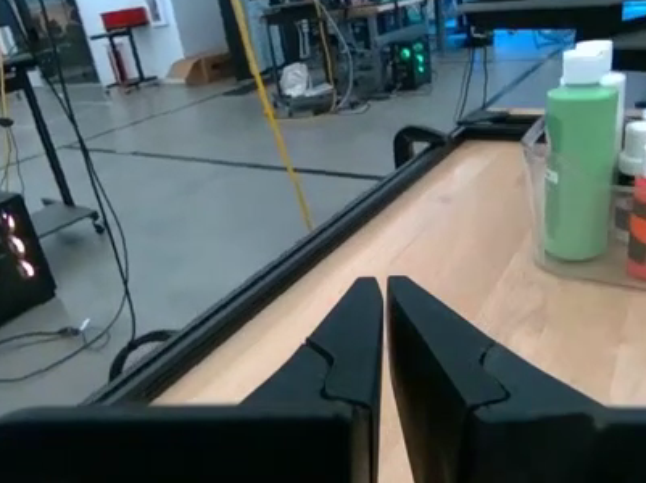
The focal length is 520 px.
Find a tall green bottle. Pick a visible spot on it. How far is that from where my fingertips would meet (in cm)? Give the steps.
Where the fingertips would meet: pixel (378, 295), depth ~ 11.0 cm
Tall green bottle: pixel (580, 119), depth ~ 38.4 cm
Ahead = object depth - fingertip depth = 38.4 - 11.0 = 27.4 cm
Right of the fingertips ~ 17.5 cm
Down from the fingertips ~ -8.1 cm
Distance = sqrt(ahead**2 + right**2 + down**2) = sqrt(27.4**2 + 17.5**2 + (-8.1)**2) = 33.5 cm
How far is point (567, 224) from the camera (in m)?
0.41
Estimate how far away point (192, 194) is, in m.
3.19
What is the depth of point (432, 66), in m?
5.42
